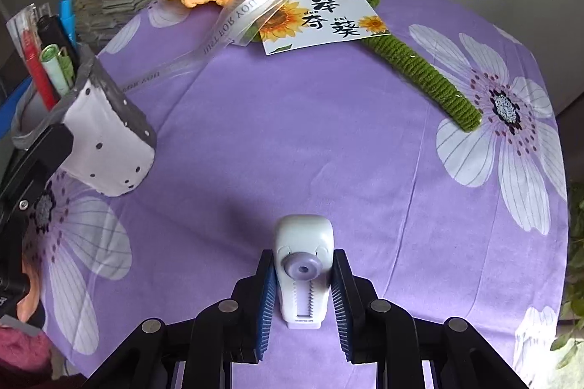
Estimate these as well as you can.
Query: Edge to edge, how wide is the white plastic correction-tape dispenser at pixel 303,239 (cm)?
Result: 2.5 centimetres
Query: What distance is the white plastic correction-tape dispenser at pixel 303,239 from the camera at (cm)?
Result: 10.9 centimetres
